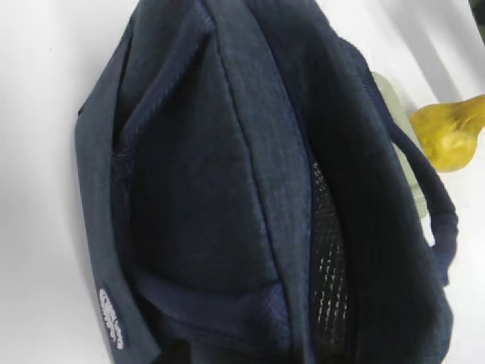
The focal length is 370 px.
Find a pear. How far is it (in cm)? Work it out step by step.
Pixel: (450, 137)
Edges: (446, 103), (458, 169)
Apparent size = √((458 - 446)² + (169 - 103)²) = 67 px
True size ≈ 6.7 cm
Distance from the camera = focal length × true size / apparent size = 370 × 6.7 / 67 = 37.0 cm
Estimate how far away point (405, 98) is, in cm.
45.4
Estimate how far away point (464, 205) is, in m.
0.436
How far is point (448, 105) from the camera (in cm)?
37.3
